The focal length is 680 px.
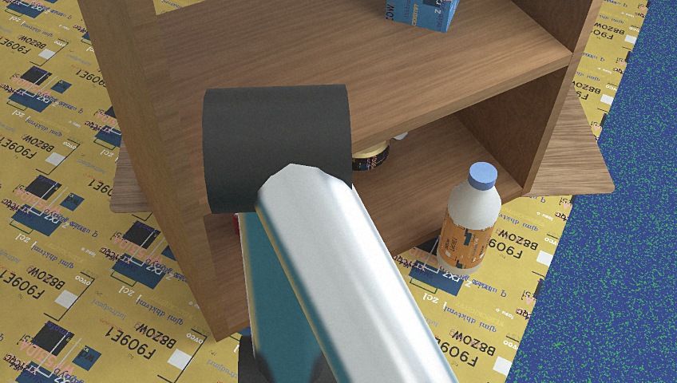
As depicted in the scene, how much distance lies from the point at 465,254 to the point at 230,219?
0.299 metres

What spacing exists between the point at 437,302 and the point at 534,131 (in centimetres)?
24.3

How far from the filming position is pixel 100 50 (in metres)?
0.679

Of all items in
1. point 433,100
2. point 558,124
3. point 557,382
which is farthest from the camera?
point 557,382

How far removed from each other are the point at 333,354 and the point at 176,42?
476 mm

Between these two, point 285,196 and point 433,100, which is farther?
point 433,100

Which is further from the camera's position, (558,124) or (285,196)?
(558,124)

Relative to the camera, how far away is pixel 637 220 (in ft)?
6.693

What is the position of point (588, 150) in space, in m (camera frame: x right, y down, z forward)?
(0.360, -0.059, 0.982)

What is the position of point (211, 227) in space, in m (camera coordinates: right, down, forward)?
(-0.160, 0.046, 0.864)

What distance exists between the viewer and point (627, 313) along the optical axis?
1845mm

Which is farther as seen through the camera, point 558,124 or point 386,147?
point 558,124

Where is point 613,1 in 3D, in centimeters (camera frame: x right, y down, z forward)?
(48.6, -33.5, 120.6)

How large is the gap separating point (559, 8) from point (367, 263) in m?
0.481

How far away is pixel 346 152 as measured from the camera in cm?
38.5

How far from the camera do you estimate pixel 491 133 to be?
3.051ft

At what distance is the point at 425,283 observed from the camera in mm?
840

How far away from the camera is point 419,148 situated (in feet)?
3.133

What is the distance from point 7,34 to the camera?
3.669 feet

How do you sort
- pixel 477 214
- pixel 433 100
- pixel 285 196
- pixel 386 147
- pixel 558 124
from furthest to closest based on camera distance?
pixel 558 124
pixel 386 147
pixel 477 214
pixel 433 100
pixel 285 196

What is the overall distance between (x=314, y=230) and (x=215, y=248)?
496mm

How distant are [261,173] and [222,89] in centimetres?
6.1

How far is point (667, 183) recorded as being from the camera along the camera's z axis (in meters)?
2.134
